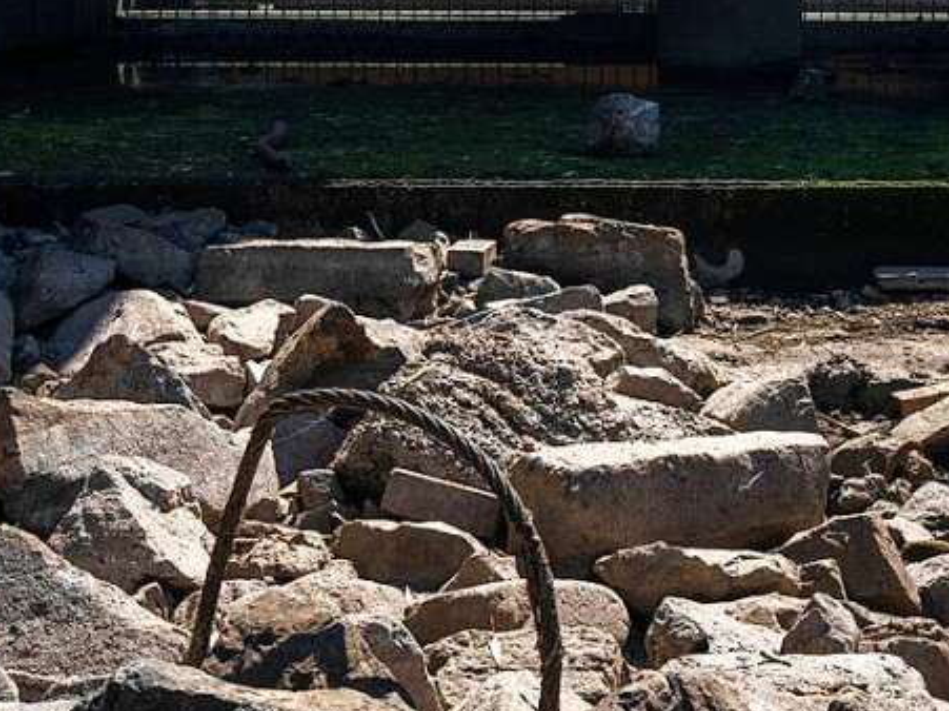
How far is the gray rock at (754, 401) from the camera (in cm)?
520.7
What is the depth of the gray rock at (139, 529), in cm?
402.7
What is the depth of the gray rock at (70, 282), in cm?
622.3
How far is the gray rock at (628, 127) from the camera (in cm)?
844.5
